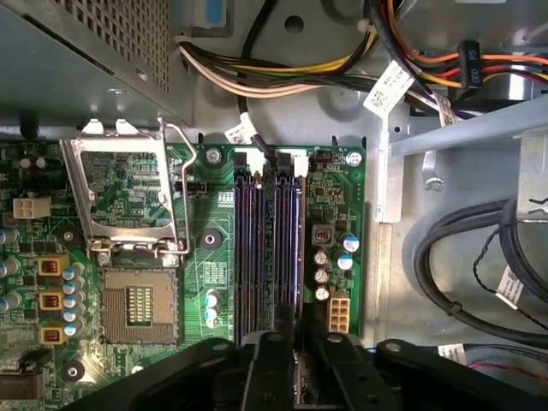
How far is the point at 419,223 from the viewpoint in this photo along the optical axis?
19.2 cm

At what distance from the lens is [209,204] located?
0.578 feet

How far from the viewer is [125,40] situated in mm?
99

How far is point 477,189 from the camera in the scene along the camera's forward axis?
0.189m

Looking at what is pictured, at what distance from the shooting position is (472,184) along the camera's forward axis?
189mm

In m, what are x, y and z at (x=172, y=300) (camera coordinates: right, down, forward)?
(-0.054, 0.048, 0.179)

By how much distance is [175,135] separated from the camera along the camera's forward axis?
0.177 metres

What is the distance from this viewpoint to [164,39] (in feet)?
0.446

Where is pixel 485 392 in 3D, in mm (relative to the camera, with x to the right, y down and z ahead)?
(51, 44, 80)

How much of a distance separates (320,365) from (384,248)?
0.101 metres

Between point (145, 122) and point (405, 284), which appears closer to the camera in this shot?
point (145, 122)

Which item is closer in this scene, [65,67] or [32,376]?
[65,67]

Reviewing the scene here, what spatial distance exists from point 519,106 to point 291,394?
3.54 inches

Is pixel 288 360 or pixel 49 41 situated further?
pixel 288 360

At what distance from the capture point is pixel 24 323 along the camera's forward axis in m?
0.181

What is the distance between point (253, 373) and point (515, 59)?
175 millimetres

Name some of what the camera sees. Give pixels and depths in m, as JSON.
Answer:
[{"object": "open CPU socket", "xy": [141, 307], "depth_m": 0.180}, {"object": "ram", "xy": [298, 248], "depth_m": 0.158}]

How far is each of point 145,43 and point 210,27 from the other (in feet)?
0.243
